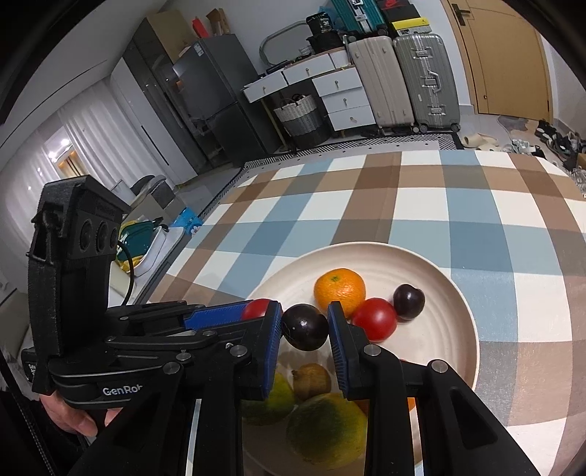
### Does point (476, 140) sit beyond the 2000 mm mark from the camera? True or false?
False.

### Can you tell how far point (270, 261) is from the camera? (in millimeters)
Roughly 273 mm.

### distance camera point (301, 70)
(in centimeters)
Roughly 123.6 cm.

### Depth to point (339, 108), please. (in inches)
Roughly 55.6 in.

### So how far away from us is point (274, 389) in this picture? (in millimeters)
Roughly 124 mm.

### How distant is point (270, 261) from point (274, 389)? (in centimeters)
Roughly 16.9 cm.

